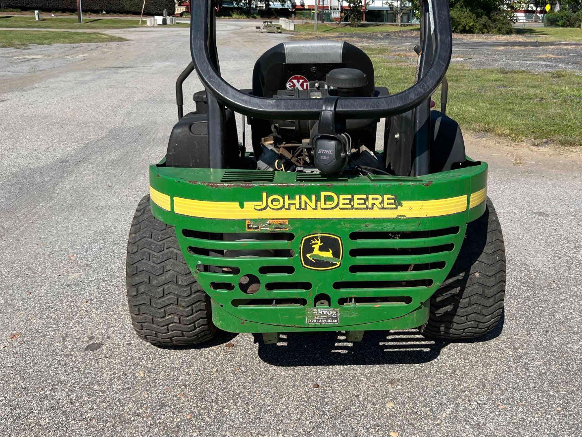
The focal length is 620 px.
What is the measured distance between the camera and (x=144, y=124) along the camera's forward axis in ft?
30.9

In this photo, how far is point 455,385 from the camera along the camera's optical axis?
299 cm

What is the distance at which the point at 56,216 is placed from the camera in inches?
216

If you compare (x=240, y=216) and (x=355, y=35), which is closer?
(x=240, y=216)

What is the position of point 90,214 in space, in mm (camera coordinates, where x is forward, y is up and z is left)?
(5504, 35, 1737)

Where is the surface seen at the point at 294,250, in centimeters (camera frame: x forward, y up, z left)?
(254, -13, -1)

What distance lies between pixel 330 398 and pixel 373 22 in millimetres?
59595

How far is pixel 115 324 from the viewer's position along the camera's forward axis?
3573 millimetres

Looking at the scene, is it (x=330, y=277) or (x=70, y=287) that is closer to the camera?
(x=330, y=277)

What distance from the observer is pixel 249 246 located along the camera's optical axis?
8.32ft

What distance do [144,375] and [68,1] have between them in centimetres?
5844

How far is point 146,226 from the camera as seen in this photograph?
3057 mm

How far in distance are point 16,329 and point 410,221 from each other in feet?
7.63

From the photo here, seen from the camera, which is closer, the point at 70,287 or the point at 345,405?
the point at 345,405

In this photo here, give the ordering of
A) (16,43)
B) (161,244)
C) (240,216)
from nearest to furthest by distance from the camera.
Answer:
(240,216) < (161,244) < (16,43)

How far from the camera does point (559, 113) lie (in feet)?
31.9

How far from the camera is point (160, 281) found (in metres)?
2.94

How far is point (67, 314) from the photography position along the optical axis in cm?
370

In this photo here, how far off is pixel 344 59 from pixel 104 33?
107 feet

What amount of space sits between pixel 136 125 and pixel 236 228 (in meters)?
7.30

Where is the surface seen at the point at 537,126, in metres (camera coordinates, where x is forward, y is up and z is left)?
(8.77, 1.31, -3.52)

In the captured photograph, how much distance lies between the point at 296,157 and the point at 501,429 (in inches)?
68.0

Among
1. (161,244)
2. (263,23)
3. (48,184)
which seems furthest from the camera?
(263,23)
